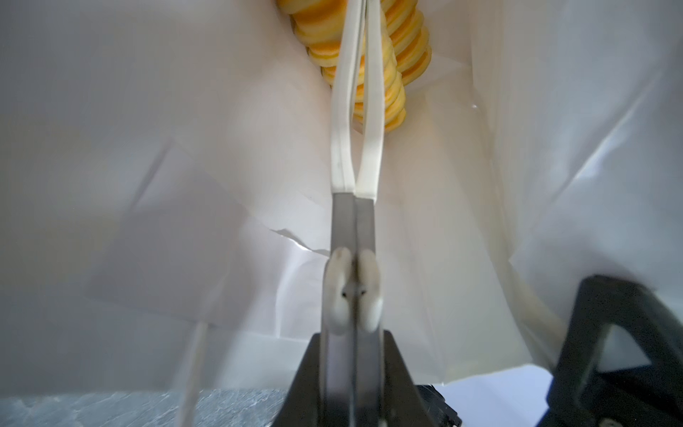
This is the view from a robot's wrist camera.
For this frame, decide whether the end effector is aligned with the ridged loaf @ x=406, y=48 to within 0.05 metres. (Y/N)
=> N
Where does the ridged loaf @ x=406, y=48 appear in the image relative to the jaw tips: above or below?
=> above
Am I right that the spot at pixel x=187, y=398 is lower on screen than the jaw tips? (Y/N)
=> Y
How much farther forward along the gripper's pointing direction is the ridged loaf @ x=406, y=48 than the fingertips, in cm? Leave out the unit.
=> 18.4
